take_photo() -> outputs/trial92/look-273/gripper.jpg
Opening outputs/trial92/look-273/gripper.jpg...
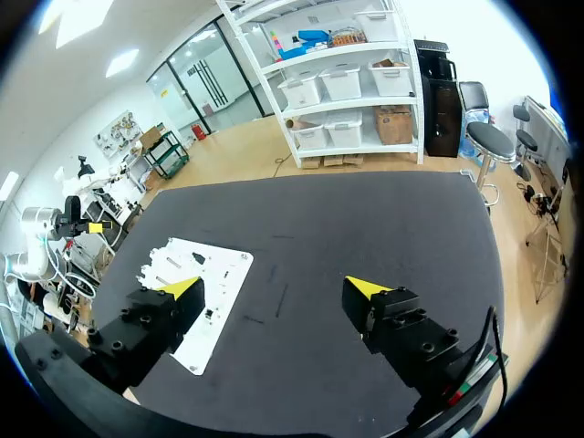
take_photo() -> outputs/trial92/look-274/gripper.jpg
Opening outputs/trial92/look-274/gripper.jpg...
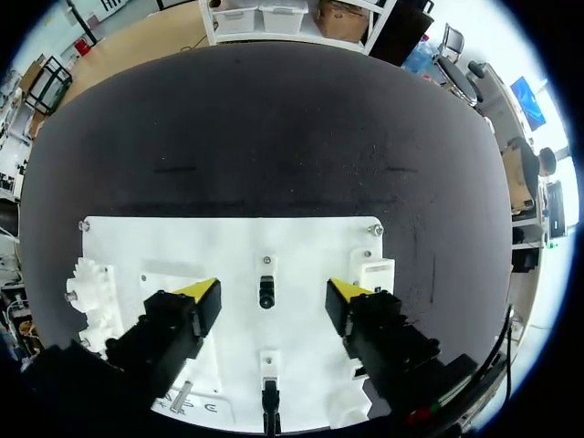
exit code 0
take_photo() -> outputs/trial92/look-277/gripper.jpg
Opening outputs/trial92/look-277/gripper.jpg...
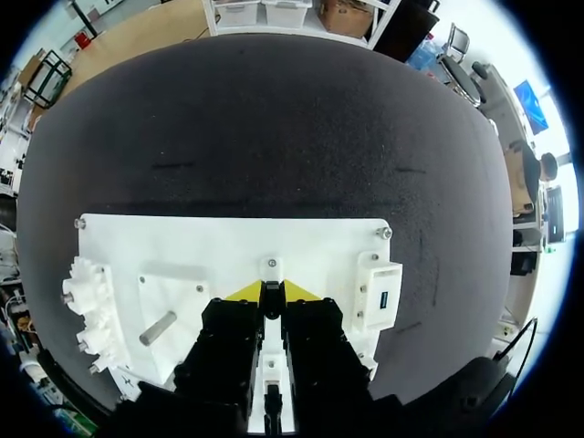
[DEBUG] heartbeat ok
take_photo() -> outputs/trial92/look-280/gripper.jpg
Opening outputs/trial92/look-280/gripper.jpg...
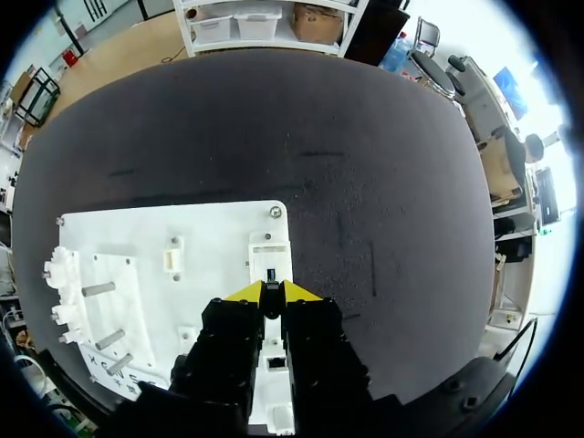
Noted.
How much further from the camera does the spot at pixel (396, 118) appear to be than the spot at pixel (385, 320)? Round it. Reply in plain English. The spot at pixel (396, 118) is farther from the camera than the spot at pixel (385, 320) by 4 cm.
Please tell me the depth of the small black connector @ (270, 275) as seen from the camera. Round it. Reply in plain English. Measured from the camera, the small black connector @ (270, 275) is 13 cm away.
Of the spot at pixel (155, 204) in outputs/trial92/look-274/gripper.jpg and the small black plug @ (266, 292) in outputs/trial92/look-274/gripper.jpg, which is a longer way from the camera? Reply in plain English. Comparing how far the spot at pixel (155, 204) in outputs/trial92/look-274/gripper.jpg and the small black plug @ (266, 292) in outputs/trial92/look-274/gripper.jpg are from the camera, the farther is the spot at pixel (155, 204) in outputs/trial92/look-274/gripper.jpg.
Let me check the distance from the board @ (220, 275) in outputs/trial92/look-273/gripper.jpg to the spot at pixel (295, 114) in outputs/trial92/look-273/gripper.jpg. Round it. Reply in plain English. The segment joining the board @ (220, 275) in outputs/trial92/look-273/gripper.jpg and the spot at pixel (295, 114) in outputs/trial92/look-273/gripper.jpg has a length of 130 cm.
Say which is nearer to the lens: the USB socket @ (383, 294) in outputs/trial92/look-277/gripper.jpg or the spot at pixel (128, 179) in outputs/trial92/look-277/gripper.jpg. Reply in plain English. For the USB socket @ (383, 294) in outputs/trial92/look-277/gripper.jpg versus the spot at pixel (128, 179) in outputs/trial92/look-277/gripper.jpg, closer to the camera is the USB socket @ (383, 294) in outputs/trial92/look-277/gripper.jpg.
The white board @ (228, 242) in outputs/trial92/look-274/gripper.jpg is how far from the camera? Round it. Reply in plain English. The camera is separated from the white board @ (228, 242) in outputs/trial92/look-274/gripper.jpg by 13 cm.
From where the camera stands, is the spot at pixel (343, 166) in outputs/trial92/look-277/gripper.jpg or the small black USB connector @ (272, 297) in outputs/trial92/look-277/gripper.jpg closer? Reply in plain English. The nearer to the camera, of the spot at pixel (343, 166) in outputs/trial92/look-277/gripper.jpg and the small black USB connector @ (272, 297) in outputs/trial92/look-277/gripper.jpg, is the small black USB connector @ (272, 297) in outputs/trial92/look-277/gripper.jpg.
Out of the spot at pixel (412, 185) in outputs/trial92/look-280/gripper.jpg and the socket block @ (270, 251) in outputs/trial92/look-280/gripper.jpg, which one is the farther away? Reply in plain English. Of the spot at pixel (412, 185) in outputs/trial92/look-280/gripper.jpg and the socket block @ (270, 251) in outputs/trial92/look-280/gripper.jpg, the more remote from the camera is the spot at pixel (412, 185) in outputs/trial92/look-280/gripper.jpg.
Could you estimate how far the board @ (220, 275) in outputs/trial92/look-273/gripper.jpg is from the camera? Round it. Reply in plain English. Along the camera's viewing axis, the board @ (220, 275) in outputs/trial92/look-273/gripper.jpg is 35 cm out.
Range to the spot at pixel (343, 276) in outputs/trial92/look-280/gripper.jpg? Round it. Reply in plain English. Measured from the camera, the spot at pixel (343, 276) in outputs/trial92/look-280/gripper.jpg is 16 cm away.
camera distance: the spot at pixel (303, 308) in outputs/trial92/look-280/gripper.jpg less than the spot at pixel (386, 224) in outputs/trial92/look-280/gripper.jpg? yes
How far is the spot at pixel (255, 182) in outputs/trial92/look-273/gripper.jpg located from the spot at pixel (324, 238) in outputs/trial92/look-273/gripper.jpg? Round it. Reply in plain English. Taking depth into account, the spot at pixel (255, 182) in outputs/trial92/look-273/gripper.jpg and the spot at pixel (324, 238) in outputs/trial92/look-273/gripper.jpg are 28 cm apart.
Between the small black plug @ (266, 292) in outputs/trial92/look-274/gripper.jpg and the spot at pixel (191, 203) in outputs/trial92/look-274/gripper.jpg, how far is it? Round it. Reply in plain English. Between the spot at pixel (191, 203) in outputs/trial92/look-274/gripper.jpg and the small black plug @ (266, 292) in outputs/trial92/look-274/gripper.jpg, the distance is 9 cm.
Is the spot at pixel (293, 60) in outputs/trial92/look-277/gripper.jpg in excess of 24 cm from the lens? no
